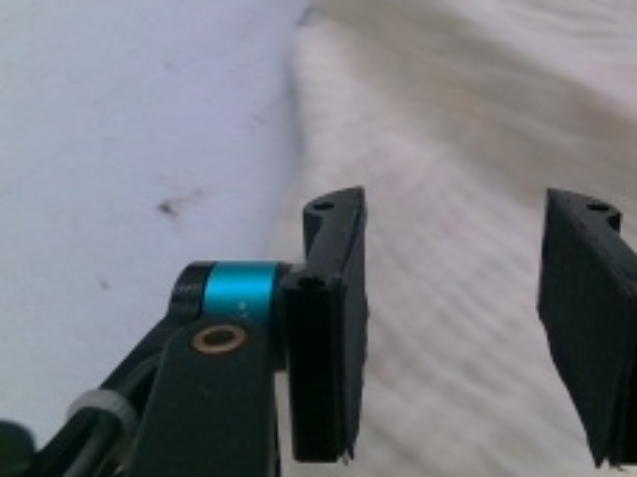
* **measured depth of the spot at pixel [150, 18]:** 0.224 m
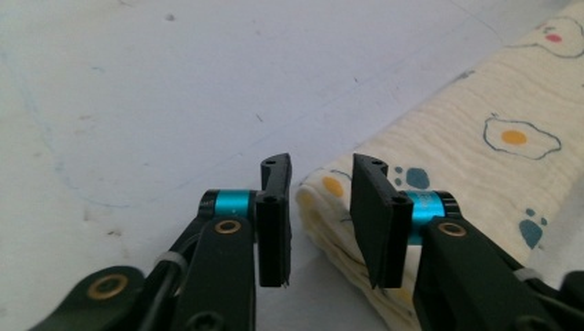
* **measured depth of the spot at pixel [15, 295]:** 0.108 m
